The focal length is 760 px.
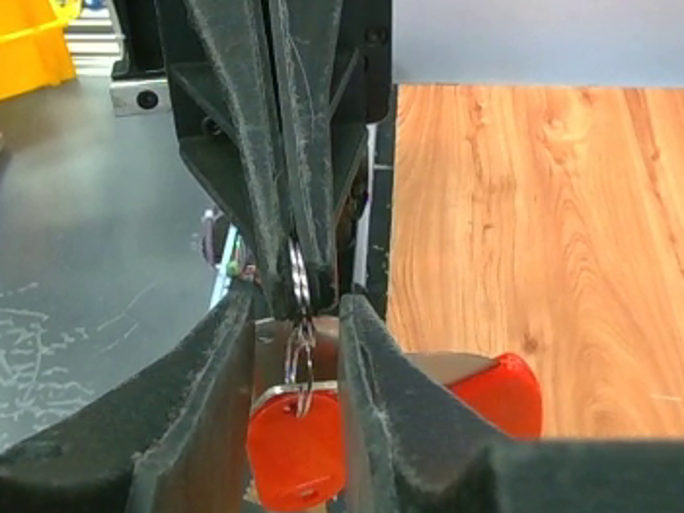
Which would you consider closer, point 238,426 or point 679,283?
point 238,426

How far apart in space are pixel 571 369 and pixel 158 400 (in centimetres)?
54.8

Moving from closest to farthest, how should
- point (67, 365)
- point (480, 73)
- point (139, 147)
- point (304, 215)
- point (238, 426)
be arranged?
point (238, 426), point (304, 215), point (67, 365), point (139, 147), point (480, 73)

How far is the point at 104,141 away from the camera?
31.43 inches

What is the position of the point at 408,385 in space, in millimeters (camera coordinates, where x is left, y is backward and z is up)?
(-8, -98, -16)

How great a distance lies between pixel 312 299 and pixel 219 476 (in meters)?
0.057

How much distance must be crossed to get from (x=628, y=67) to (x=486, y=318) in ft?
1.371

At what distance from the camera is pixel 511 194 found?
0.725 m

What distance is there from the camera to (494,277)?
659 millimetres

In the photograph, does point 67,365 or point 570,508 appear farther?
point 67,365

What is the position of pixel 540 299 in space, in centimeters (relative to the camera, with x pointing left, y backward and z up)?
(-16.7, -64.2, -3.5)

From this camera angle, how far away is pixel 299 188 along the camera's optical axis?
5.97 inches

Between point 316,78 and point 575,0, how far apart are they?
752mm

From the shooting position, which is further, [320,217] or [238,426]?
[320,217]

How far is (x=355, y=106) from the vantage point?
0.204m

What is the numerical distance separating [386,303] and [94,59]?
510mm

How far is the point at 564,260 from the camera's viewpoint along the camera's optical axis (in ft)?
2.194

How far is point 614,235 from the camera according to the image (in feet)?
2.248

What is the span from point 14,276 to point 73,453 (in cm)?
66.3

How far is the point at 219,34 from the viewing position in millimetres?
153

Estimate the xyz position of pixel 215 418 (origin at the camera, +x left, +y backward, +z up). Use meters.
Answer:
(0.015, -0.093, -0.020)

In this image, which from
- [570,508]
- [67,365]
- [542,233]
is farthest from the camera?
[542,233]

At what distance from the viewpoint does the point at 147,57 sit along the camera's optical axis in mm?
205
